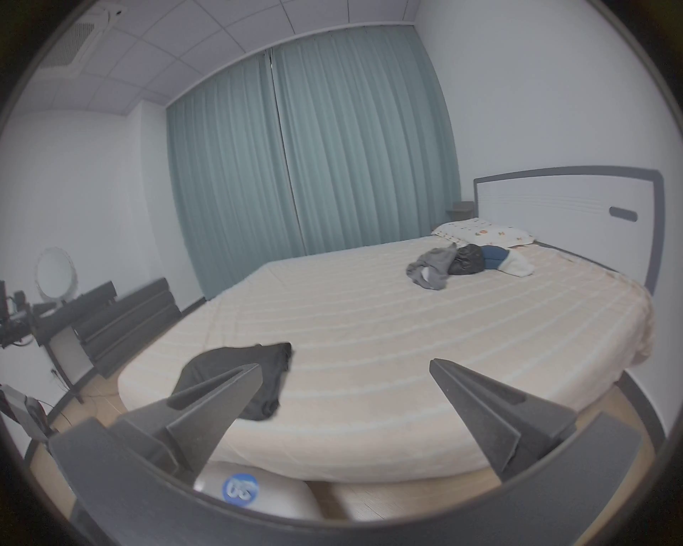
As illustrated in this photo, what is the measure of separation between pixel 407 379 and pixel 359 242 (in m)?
1.621

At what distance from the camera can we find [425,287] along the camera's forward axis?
0.645 meters

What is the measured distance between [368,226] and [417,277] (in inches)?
47.14

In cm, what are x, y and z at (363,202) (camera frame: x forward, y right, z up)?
(171.6, 21.6, 68.8)

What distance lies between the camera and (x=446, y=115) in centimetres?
133.5

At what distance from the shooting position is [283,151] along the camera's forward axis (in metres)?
1.588

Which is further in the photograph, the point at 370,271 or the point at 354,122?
the point at 354,122

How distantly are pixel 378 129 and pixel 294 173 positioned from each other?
36.29 inches

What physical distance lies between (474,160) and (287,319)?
1.866 meters

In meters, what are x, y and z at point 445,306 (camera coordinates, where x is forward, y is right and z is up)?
(0.516, 0.321, -0.100)

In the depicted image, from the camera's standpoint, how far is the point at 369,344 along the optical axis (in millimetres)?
440

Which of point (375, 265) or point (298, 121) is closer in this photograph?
point (375, 265)

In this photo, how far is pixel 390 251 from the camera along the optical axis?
1242mm

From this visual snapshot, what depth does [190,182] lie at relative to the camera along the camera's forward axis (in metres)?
1.725

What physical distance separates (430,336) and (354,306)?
10.95 inches

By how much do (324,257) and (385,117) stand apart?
4.823 ft

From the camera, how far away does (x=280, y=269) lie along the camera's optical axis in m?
1.322

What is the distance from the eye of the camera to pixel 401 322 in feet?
1.634

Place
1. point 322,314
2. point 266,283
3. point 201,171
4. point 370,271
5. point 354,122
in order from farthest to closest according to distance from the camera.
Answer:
point 201,171 → point 354,122 → point 266,283 → point 370,271 → point 322,314

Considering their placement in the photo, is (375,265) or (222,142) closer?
(375,265)

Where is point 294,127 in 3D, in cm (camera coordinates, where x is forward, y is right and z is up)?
(149.7, -46.1, 143.9)

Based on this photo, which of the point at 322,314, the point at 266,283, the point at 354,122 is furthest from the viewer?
the point at 354,122

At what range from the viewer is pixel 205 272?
2112 mm
